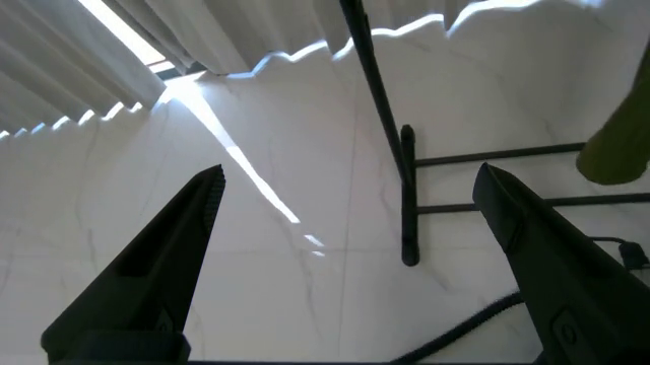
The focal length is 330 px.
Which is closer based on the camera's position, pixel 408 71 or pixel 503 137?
pixel 503 137

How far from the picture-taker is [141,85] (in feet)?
4.89

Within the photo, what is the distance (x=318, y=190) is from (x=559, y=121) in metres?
0.67

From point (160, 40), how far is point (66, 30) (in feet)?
1.08

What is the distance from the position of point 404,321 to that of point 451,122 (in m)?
0.57

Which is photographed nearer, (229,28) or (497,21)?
(497,21)

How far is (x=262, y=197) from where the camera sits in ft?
3.51

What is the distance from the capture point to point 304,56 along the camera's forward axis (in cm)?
134.0

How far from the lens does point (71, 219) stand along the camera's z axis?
135.8 centimetres

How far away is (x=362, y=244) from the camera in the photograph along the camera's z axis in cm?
87.2

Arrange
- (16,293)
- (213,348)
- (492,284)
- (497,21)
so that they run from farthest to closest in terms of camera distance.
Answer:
(16,293)
(497,21)
(213,348)
(492,284)

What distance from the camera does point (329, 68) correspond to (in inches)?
49.62

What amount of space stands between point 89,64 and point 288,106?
918 millimetres

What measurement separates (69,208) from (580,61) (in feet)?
6.26

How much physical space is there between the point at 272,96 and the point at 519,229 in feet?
3.97

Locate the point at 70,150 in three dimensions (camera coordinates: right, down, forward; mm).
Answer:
(-1248, -159, 1624)

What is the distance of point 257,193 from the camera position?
3.571 ft

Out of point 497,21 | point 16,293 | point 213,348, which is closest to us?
point 213,348

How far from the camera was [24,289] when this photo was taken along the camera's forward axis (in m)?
1.24

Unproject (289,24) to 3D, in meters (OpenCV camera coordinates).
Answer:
(-0.126, -0.605, 1.264)

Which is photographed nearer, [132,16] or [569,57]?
[569,57]

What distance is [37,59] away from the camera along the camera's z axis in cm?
142.1

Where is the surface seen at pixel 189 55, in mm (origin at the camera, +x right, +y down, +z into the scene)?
(-585, -560, 1447)
